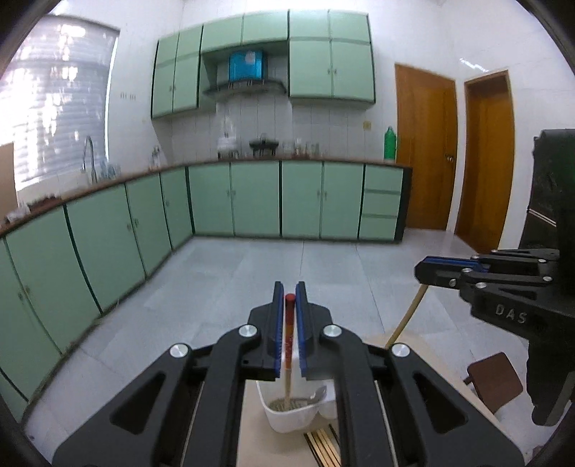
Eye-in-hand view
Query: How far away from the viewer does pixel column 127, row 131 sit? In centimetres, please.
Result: 155.6
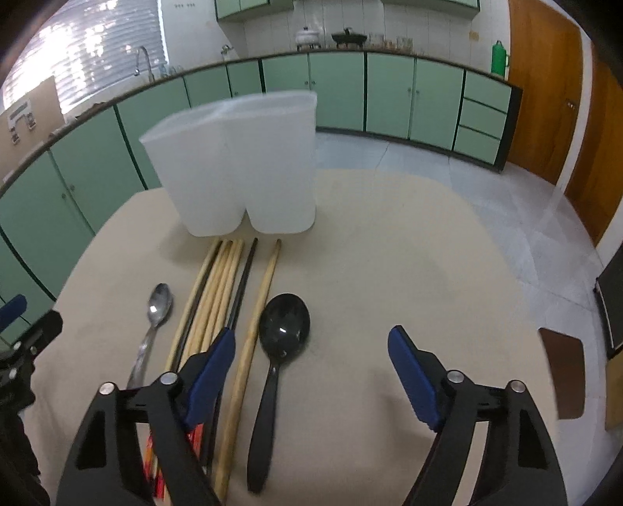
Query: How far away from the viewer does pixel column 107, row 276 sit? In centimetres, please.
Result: 20.7
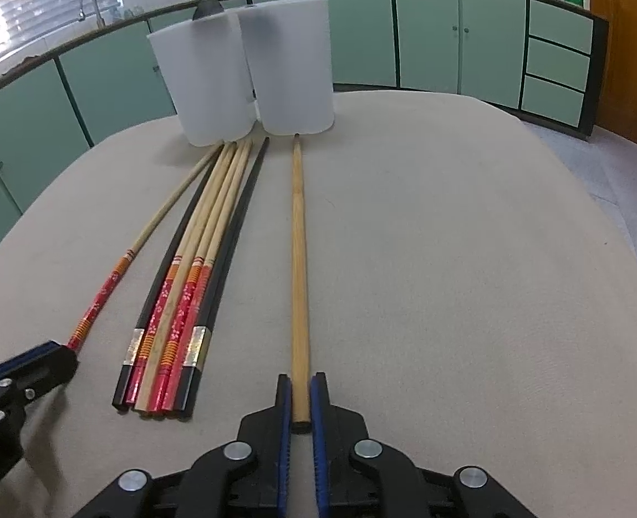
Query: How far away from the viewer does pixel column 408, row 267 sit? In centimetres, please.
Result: 15.9
